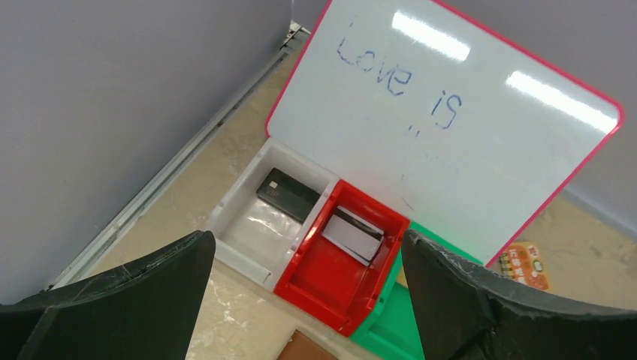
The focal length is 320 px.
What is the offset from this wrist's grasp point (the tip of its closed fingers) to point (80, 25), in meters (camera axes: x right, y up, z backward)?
(-0.216, 0.170, -0.147)

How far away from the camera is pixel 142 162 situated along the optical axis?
47.8 cm

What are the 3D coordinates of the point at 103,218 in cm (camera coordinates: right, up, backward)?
(-32.0, -5.2, -46.5)

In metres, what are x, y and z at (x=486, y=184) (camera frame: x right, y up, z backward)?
(0.234, -0.002, -0.461)

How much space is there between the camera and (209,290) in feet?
1.491

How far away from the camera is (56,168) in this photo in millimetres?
358

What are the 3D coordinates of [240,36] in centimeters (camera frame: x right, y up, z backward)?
(-13.8, 24.6, -53.7)

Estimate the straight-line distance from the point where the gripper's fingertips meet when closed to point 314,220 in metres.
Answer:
0.289

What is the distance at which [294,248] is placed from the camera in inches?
16.44

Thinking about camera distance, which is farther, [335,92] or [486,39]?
[335,92]

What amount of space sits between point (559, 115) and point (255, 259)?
0.458 m

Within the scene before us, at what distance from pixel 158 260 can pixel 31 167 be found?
1.119 ft

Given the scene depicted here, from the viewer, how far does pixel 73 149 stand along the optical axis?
363 mm

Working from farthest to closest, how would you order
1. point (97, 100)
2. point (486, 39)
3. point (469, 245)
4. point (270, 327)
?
point (469, 245), point (270, 327), point (486, 39), point (97, 100)

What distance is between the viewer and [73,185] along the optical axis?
39.1cm

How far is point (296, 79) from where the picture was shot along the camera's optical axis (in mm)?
486

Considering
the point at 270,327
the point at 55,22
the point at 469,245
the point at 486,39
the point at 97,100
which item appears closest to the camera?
the point at 55,22

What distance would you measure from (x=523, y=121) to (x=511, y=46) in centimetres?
9.8

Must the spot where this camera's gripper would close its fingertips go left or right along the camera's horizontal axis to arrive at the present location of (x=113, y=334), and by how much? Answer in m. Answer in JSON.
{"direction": "left", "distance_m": 0.042}

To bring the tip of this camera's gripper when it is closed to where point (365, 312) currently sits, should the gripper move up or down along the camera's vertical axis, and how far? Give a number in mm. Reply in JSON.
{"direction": "down", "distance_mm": 140}

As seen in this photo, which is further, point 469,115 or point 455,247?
point 455,247

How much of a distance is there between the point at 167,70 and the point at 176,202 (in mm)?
195

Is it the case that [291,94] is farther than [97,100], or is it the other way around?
[291,94]

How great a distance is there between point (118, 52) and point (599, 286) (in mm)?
819

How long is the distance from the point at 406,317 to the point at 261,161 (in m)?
0.320

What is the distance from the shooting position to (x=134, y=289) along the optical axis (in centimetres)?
8.4

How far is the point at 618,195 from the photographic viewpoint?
60.2 centimetres
